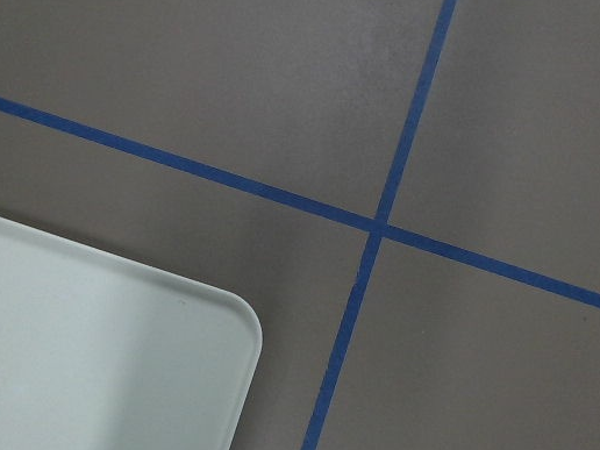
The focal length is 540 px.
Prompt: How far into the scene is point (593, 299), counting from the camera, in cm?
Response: 40.0 cm

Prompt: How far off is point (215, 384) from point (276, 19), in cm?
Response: 28.4 cm

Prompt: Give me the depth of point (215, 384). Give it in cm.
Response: 38.1 cm

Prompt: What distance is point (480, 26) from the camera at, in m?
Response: 0.431 m

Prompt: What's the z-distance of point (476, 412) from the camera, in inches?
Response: 15.1 in

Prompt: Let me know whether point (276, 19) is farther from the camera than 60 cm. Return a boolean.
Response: false

